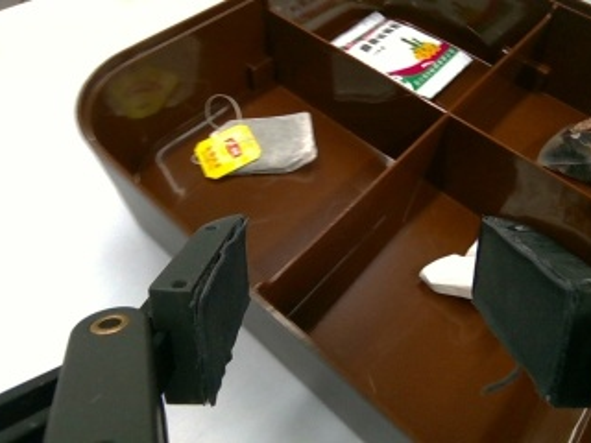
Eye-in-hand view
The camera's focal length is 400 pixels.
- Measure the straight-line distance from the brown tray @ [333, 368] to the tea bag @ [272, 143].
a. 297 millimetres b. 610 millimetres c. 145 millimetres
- c. 145 millimetres
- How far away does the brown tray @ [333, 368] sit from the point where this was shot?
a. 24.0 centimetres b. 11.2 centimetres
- b. 11.2 centimetres
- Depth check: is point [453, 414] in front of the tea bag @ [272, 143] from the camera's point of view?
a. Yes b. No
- a. Yes
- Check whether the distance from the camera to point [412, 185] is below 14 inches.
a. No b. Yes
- b. Yes
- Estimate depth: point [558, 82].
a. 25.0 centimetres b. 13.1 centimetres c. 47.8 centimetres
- a. 25.0 centimetres
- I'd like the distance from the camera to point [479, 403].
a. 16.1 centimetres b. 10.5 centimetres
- a. 16.1 centimetres
